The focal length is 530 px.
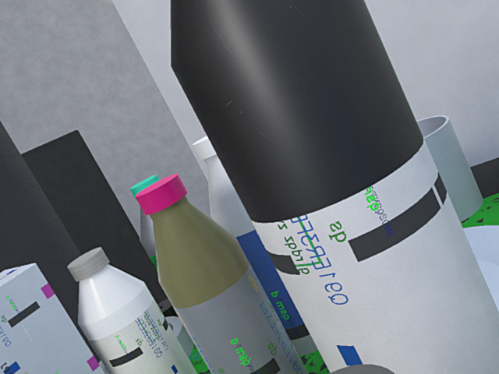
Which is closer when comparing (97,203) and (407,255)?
(407,255)

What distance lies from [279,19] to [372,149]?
2.39 inches

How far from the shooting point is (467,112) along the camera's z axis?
2.414ft

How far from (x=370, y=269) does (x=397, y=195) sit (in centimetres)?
3.1

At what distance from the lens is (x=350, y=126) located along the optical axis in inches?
7.96

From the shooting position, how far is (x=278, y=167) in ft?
0.684

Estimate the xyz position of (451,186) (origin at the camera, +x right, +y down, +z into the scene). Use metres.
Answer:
(0.188, 0.000, 0.493)

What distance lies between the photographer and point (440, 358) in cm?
22.2

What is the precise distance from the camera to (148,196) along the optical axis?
0.315 meters

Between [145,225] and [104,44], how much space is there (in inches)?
126.81

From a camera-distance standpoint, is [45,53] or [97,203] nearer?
[97,203]

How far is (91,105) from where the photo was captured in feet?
11.415

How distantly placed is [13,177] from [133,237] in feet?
3.197

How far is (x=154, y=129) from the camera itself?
3.594m

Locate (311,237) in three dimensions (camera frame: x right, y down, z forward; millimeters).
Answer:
(25, 20, 215)

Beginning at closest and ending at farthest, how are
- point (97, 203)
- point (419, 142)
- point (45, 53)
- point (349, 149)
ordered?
point (349, 149)
point (419, 142)
point (97, 203)
point (45, 53)

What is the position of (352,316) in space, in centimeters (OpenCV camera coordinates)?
(4.3, 5.5, 22.3)

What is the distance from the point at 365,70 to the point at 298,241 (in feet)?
0.242

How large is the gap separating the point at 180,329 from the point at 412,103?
0.461 meters

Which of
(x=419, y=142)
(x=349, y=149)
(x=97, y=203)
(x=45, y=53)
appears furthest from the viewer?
(x=45, y=53)

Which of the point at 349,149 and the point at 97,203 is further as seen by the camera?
the point at 97,203

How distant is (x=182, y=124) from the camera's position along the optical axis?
0.882m

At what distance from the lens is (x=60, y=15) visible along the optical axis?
3.383 metres
